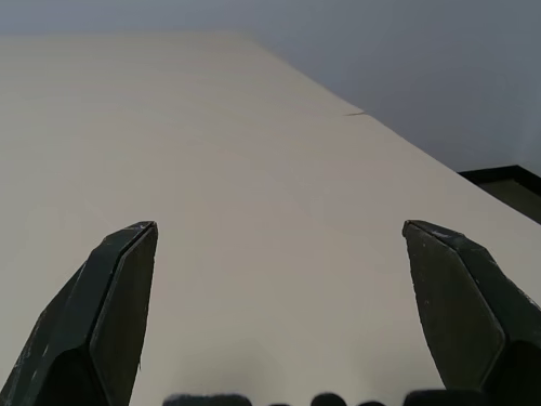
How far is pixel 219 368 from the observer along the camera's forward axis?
176 mm

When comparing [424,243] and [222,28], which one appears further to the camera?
[222,28]

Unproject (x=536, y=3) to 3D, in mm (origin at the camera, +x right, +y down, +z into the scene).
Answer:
(772, -580, 1280)

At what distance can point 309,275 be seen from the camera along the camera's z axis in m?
0.231

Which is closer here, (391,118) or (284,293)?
(284,293)

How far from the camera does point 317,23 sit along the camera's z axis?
103.4 centimetres

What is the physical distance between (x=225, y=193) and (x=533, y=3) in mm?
1376

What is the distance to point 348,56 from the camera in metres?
1.118

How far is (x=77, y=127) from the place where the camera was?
1.373ft

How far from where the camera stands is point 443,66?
1256 mm

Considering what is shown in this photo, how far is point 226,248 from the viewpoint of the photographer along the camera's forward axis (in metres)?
0.250

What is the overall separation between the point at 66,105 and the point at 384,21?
89.2cm

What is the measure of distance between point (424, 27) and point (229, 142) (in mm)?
985

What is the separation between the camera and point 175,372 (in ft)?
0.568

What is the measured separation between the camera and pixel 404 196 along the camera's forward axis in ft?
1.026

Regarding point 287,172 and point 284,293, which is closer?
point 284,293

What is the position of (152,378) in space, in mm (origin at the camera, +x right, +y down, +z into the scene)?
(-49, 72, 170)

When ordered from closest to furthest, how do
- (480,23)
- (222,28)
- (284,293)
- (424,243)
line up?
(424,243) → (284,293) → (222,28) → (480,23)

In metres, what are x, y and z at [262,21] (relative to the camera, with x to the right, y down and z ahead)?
(-0.020, -0.415, 0.975)

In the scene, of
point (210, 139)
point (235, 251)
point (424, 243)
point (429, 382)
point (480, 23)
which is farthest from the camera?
point (480, 23)

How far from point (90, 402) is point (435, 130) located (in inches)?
56.20

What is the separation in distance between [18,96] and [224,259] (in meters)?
0.419

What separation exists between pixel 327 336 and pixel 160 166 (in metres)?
0.212
